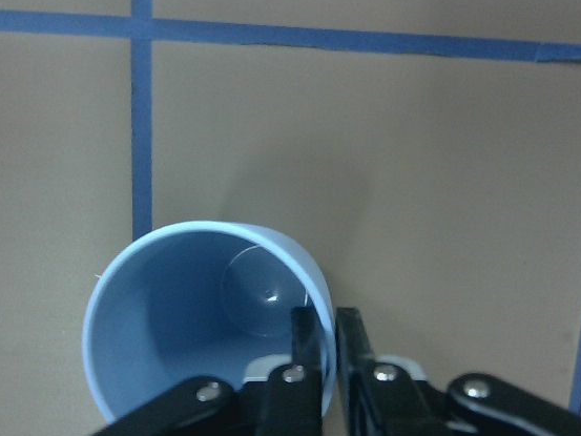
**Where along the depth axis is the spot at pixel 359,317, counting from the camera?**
16.0 cm

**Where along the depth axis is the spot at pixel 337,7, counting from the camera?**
23.3 cm

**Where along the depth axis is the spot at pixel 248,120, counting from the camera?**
24.1 cm

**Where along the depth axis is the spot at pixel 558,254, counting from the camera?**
25.6 cm

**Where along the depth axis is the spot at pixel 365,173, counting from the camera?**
24.6 cm

